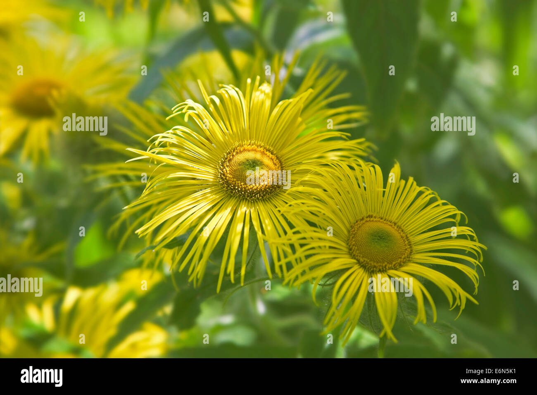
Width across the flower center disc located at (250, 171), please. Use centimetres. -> Close to 3.0 cm.
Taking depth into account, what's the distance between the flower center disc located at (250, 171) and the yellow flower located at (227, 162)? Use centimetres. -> Somewhere around 1.6 cm.
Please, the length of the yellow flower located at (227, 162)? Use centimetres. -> Approximately 12.2 cm.
